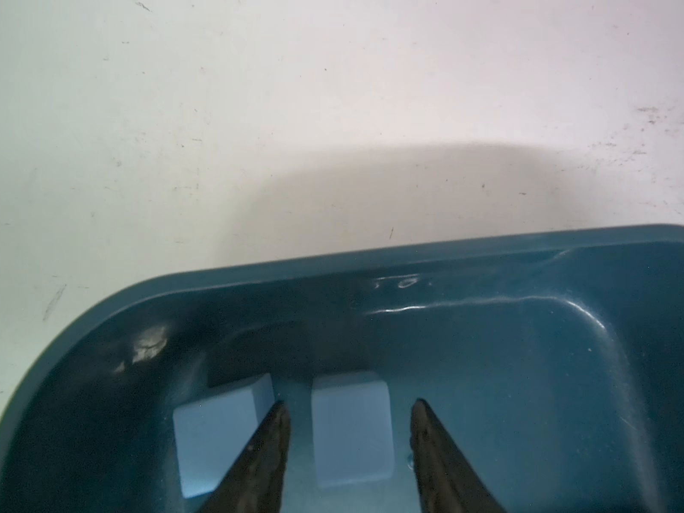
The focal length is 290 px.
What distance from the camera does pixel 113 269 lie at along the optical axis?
0.15 m

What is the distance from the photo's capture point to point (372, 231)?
0.500ft

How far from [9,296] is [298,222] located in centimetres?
14.6

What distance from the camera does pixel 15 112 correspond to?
166 mm

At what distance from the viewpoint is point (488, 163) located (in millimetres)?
161

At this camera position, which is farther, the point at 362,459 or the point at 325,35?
the point at 325,35

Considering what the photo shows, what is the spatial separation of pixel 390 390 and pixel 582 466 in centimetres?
9.6

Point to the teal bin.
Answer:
(435, 253)

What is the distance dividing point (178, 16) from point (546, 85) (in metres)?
0.23

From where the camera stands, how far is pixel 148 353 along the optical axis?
0.372 feet

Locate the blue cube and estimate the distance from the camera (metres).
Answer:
(353, 435), 0.109 metres

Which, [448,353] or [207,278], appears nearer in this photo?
[207,278]

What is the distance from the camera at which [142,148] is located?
162mm

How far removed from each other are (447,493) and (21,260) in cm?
21.1

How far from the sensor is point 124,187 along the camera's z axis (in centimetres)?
15.8

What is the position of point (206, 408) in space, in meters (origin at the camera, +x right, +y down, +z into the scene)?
(-0.050, 0.053, 0.110)

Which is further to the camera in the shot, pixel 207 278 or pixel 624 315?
pixel 624 315

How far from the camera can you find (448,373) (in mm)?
139

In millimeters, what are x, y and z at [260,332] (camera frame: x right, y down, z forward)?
(-38, 34, 139)
